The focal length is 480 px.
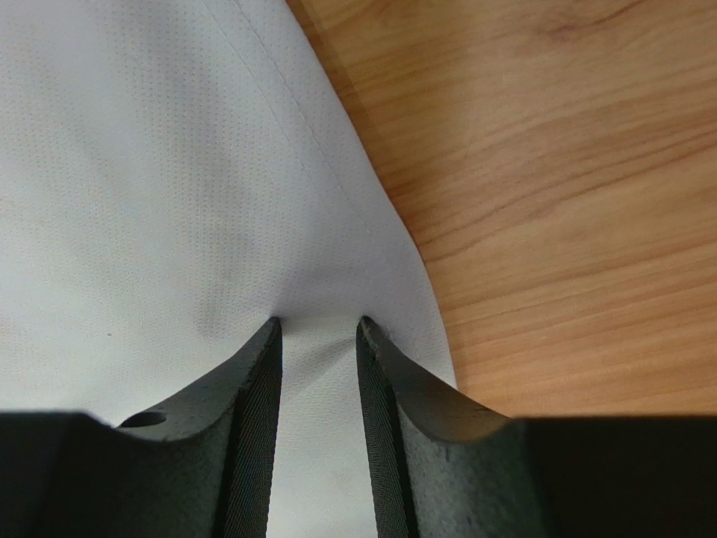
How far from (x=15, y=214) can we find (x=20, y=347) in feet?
0.20

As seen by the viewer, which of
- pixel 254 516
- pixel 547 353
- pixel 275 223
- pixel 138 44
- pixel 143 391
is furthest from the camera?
pixel 143 391

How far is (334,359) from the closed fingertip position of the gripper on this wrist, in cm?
1.8

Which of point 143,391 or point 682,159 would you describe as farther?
point 143,391

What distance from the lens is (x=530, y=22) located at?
0.345ft

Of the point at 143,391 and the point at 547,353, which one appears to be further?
the point at 143,391

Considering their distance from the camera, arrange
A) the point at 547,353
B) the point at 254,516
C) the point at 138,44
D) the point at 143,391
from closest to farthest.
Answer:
the point at 254,516 < the point at 138,44 < the point at 547,353 < the point at 143,391

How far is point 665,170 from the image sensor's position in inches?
4.74

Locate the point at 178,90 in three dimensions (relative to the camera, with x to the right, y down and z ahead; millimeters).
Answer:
(-45, -44, 115)

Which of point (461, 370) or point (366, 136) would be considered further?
point (461, 370)

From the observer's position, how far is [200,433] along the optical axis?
0.200 feet

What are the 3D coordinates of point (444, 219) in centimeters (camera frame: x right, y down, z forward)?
(2.3, -1.3, 13.1)

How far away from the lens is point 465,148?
0.12 meters

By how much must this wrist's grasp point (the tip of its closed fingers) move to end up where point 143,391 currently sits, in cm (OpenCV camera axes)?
(-7.2, 3.1, 3.2)

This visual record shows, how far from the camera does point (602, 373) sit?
155 mm

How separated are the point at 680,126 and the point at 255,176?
0.334 feet

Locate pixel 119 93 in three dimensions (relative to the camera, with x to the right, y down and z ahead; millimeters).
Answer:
(-60, -44, 116)

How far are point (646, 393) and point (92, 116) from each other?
18.3cm

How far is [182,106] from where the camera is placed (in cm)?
11.7

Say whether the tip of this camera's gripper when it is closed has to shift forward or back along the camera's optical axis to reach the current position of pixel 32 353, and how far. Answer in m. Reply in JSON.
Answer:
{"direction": "forward", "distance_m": 0.025}

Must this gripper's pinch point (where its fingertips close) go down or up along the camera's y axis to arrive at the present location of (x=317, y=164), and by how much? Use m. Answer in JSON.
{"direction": "up", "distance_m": 0.043}

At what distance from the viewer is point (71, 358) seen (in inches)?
6.86

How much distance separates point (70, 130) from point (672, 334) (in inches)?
7.02

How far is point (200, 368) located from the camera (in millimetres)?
170

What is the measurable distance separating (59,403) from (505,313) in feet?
0.59

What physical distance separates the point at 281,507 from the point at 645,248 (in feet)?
0.58

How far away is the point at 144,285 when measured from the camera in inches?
5.95
